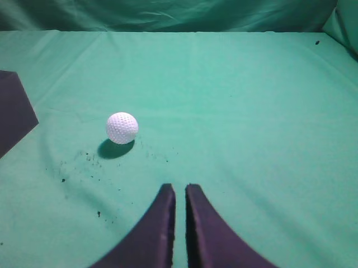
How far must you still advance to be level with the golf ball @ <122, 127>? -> approximately 19.5 cm
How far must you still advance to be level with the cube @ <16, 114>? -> approximately 23.0 cm
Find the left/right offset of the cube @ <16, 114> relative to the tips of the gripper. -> left 20.0 cm
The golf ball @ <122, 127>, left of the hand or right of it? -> left
